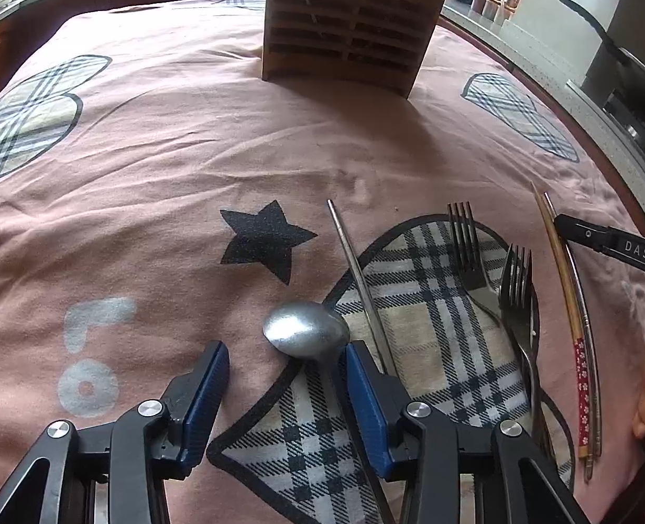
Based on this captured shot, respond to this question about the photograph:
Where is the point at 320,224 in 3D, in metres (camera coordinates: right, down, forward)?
(-0.001, -0.019, 0.164)

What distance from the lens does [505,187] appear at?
8.91 inches

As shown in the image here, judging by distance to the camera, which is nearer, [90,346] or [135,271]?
[90,346]

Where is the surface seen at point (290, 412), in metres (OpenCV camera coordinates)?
(-0.011, 0.057, 0.114)

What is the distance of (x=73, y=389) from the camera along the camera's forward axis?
9.4 cm

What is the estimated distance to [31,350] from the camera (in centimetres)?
9.6

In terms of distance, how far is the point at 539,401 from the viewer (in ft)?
0.44

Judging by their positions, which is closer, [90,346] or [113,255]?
[90,346]

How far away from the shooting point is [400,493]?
102 mm

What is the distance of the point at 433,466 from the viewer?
59mm

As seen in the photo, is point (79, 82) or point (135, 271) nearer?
point (135, 271)

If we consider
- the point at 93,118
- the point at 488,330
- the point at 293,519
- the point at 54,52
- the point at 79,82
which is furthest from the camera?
the point at 54,52

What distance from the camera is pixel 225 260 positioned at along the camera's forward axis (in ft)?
0.46

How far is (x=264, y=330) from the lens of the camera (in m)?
0.13

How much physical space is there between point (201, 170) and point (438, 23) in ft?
2.85

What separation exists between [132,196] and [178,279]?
0.191 feet

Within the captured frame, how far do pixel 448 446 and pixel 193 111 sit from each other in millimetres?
235

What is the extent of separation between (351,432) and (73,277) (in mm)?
140

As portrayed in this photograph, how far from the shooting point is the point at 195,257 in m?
0.14

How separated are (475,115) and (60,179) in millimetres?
376

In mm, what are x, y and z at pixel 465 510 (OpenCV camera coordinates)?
(66, 105, 98)

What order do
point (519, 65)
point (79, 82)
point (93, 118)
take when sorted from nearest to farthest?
1. point (93, 118)
2. point (79, 82)
3. point (519, 65)

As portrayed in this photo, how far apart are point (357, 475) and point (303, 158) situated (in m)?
0.17
